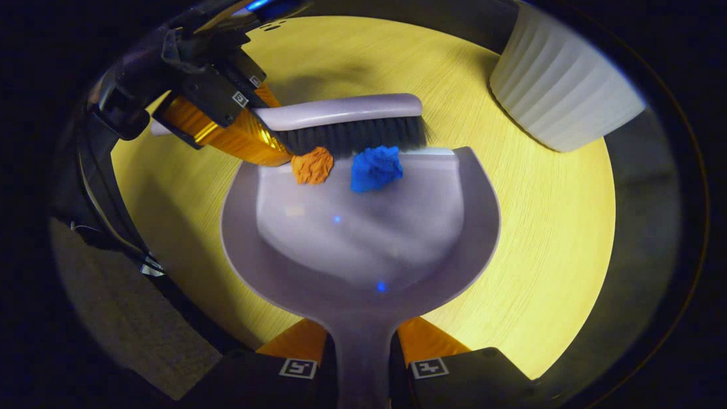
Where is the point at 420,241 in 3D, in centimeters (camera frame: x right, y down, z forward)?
(4.9, 3.5, 17.2)

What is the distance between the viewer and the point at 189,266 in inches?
7.18

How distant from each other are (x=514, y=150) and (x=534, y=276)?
0.178 metres

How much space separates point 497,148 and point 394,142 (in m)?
0.145

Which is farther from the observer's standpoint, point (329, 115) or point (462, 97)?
point (462, 97)

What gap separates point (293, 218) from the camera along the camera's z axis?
17.8cm

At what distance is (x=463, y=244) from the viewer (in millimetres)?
160

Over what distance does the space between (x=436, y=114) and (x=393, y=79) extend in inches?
3.50

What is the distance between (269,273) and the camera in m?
0.144

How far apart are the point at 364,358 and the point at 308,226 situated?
0.420 feet

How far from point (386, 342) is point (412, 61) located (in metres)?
0.391

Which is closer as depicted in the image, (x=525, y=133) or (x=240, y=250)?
(x=240, y=250)

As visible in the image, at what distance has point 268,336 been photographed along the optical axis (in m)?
0.162

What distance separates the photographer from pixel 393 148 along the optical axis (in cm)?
17.5

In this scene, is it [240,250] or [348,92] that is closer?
[240,250]

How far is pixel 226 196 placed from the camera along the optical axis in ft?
0.485

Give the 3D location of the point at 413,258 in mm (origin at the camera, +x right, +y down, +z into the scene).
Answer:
(42, 51, 167)

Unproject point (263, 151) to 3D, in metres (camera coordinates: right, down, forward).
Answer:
(-0.080, -0.050, 0.152)

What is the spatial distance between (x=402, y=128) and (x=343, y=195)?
83 millimetres

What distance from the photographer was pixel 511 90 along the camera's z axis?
185 millimetres

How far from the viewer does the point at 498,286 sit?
172 millimetres
